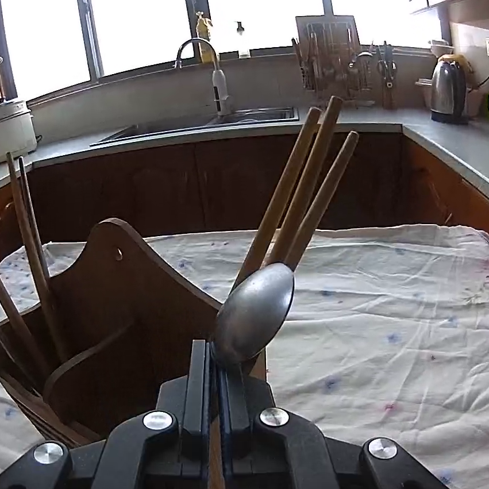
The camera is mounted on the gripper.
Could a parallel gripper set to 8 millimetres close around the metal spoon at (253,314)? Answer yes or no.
No.

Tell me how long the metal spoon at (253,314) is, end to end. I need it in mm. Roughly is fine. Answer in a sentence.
The physical length of the metal spoon at (253,314) comes to roughly 38 millimetres.

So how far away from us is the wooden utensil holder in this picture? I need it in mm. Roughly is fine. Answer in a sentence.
The distance from the camera to the wooden utensil holder is 178 millimetres.

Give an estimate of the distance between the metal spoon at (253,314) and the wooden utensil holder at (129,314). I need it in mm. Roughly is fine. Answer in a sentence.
distance from the metal spoon at (253,314) to the wooden utensil holder at (129,314) is roughly 93 millimetres

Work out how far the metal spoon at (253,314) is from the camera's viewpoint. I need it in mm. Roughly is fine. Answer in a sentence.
The camera sees the metal spoon at (253,314) at a depth of 104 millimetres.

